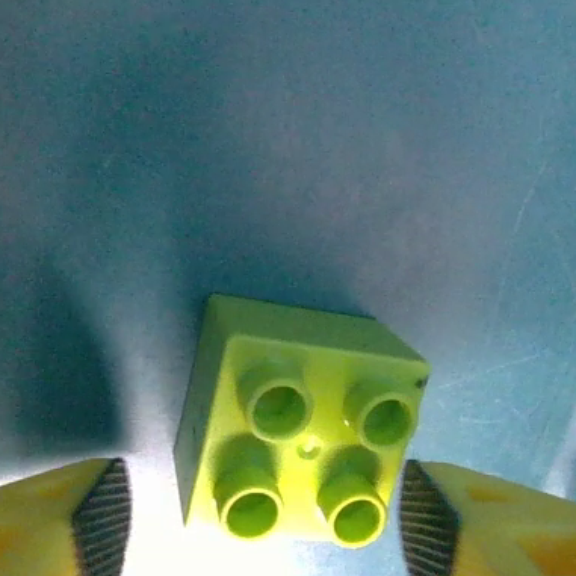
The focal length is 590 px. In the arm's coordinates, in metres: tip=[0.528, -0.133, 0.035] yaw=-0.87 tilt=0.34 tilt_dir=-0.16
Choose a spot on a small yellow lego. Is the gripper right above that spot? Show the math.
Small yellow lego: at (298, 422)
Where the gripper would land: (264, 490)
Gap right in the image ≈ 0.003 m
Gap up in the image ≈ 0.016 m
Image right, in the arm's axes = (cos(yaw), sin(yaw)) = (cos(-0.87), sin(-0.87)) = (0.645, -0.764)
Image up, in the arm's axes = (-sin(yaw), cos(yaw)) = (0.764, 0.645)
Move = gap right × image right + gap up × image up = 0.003 × (0.645, -0.764) + 0.016 × (0.764, 0.645) = (0.014, 0.008) m
New position = tip + move = (0.528, -0.133) + (0.014, 0.008) = (0.542, -0.125) m
Length of the move = √(0.014² + 0.008²) = 0.016 m
Lined up (within 0.02 m)? 0.016 < 0.02, so yes
